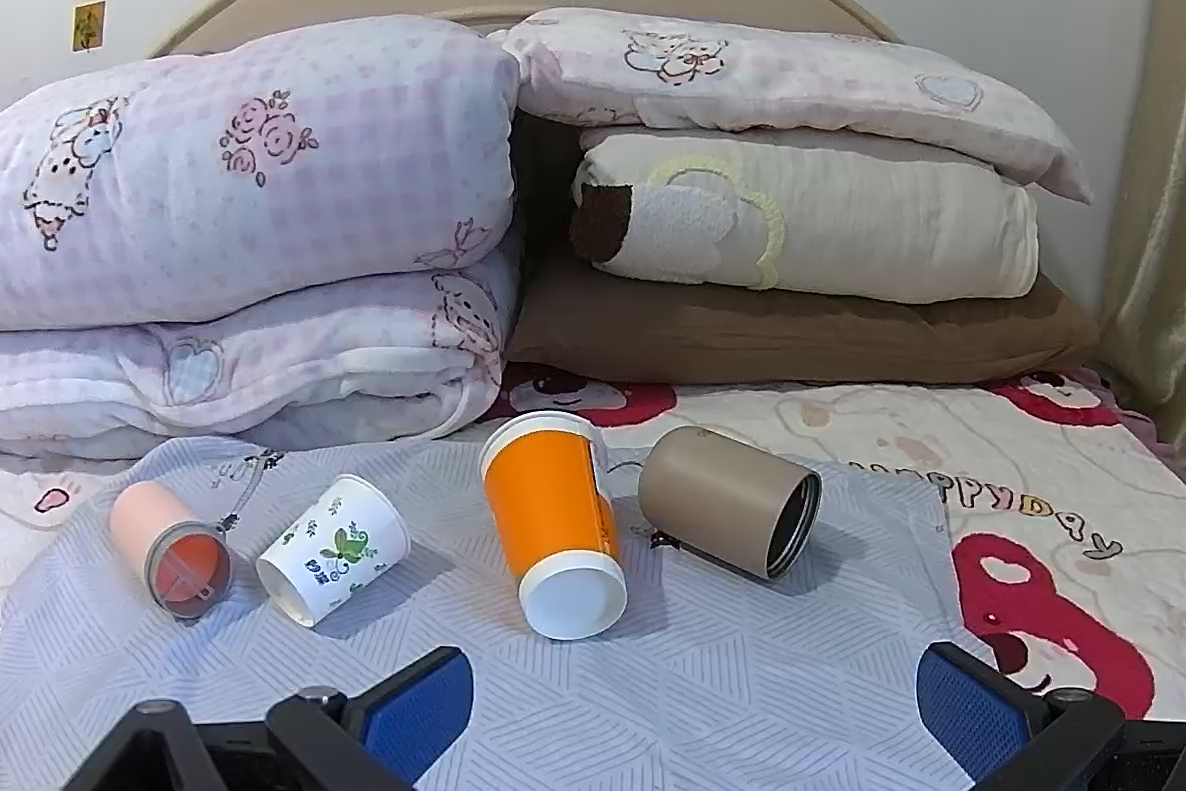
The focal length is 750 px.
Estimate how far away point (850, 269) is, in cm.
70.1
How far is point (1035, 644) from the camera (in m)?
0.480
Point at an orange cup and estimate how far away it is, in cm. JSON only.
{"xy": [542, 466], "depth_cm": 45.1}
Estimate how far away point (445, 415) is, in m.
0.601
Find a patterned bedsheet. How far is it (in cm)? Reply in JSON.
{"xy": [1098, 575], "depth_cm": 54.9}
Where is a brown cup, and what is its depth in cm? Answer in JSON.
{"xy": [737, 502], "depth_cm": 45.3}
